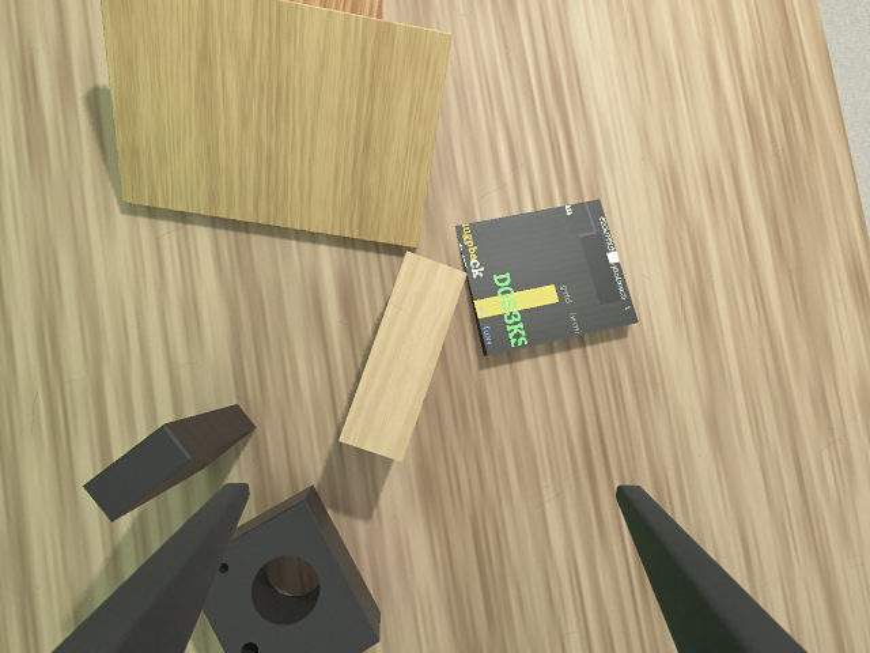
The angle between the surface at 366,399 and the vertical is 90°.
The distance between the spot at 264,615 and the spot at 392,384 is 114 millimetres.
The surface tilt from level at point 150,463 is 0°.
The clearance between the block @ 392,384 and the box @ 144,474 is 43 millimetres.
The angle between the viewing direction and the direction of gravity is 7°.
